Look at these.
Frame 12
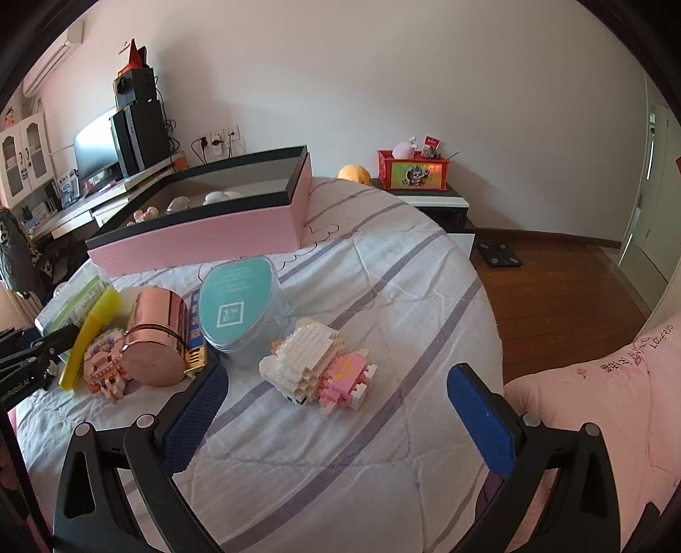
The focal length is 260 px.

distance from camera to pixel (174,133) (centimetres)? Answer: about 108.3 cm
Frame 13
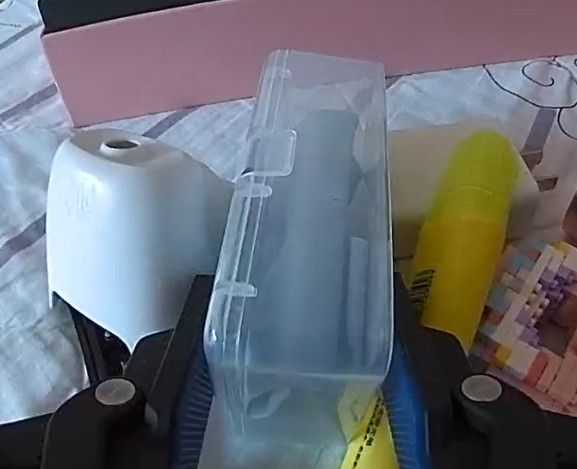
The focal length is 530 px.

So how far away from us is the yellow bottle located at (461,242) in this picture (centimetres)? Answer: about 12.1 cm
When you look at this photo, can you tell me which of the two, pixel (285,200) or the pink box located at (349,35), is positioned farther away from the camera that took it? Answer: the pink box located at (349,35)
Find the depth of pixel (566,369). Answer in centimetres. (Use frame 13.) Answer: about 11.1 cm
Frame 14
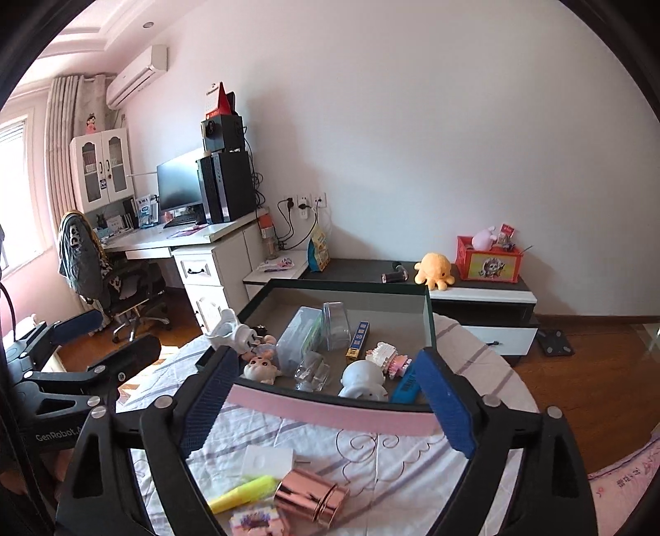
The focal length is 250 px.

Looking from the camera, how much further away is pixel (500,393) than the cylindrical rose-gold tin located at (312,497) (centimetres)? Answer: about 8.9 cm
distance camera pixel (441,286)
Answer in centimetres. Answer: about 105.1 cm
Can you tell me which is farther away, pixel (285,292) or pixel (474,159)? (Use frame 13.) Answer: pixel (474,159)
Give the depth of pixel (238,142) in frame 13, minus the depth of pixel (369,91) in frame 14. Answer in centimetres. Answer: -82.5 cm
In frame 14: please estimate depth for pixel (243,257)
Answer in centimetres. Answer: about 128.1 cm
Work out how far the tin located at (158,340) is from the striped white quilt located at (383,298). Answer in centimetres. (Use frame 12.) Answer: about 14.5 cm
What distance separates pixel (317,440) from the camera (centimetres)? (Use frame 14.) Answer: about 23.2 cm
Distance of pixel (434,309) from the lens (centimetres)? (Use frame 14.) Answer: about 109.2 cm
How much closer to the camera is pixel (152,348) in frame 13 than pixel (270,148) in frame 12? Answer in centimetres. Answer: 112.3 cm
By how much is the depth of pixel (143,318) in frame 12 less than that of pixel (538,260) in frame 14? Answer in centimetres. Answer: 97.8 cm
